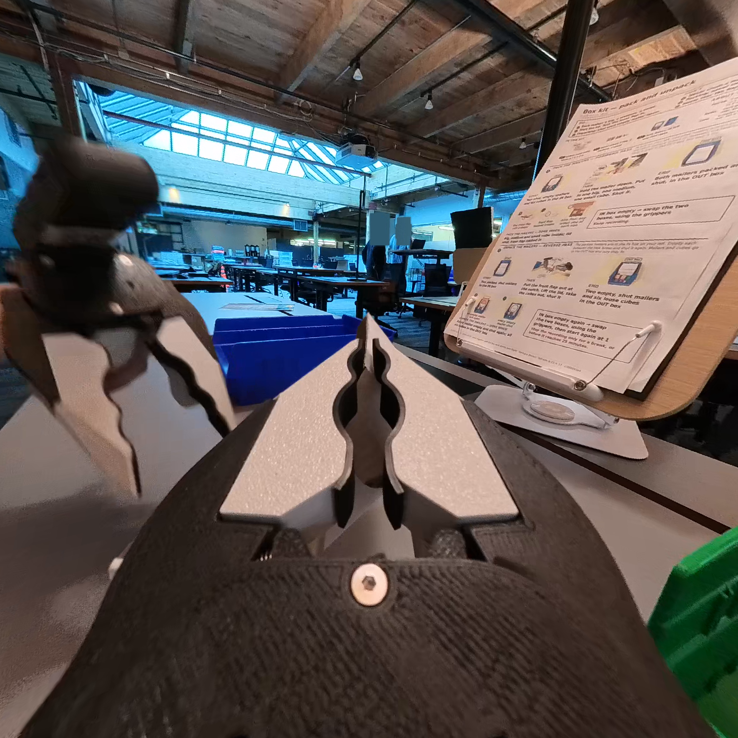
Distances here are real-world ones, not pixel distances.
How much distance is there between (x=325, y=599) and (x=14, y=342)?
21.9cm

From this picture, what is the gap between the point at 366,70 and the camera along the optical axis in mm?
4193

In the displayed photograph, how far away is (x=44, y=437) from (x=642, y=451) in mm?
742

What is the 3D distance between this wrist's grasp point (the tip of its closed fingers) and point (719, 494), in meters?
0.45

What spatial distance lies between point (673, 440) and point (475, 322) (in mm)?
1885

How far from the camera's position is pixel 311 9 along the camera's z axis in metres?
3.26

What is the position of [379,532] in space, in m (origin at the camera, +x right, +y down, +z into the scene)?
(0.009, 0.138, 0.262)

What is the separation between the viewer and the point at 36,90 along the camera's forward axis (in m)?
4.38

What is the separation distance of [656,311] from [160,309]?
1.489 feet

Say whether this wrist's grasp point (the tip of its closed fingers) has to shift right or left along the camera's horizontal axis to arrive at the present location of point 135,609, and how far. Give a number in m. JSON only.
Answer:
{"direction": "left", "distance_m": 0.038}

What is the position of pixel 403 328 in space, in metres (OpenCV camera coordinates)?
(0.561, -0.660, 4.991)

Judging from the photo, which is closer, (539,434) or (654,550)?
(654,550)

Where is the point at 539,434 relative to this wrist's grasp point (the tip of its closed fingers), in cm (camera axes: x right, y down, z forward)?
(24.1, 10.8, 28.5)

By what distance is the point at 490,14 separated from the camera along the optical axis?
2.65 metres

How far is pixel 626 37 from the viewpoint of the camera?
3.14 meters

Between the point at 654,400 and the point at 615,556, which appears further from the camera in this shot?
the point at 654,400

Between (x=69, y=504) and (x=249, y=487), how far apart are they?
32.7 centimetres

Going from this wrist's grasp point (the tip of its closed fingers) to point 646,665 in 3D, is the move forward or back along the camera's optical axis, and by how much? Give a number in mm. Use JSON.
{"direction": "back", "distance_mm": 108}

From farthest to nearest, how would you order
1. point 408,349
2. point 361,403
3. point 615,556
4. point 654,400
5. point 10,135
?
point 10,135
point 408,349
point 654,400
point 615,556
point 361,403

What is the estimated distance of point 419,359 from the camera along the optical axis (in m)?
0.78

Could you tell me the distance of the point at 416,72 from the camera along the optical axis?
12.757ft

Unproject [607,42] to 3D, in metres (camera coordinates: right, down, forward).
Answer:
(2.509, -3.439, 3.257)

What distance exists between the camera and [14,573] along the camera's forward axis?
0.21m

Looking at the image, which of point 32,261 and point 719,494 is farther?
point 719,494

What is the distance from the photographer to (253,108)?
463.2 centimetres

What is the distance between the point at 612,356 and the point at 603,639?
36.7 cm

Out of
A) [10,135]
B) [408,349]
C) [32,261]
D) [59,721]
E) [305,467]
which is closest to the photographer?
[59,721]
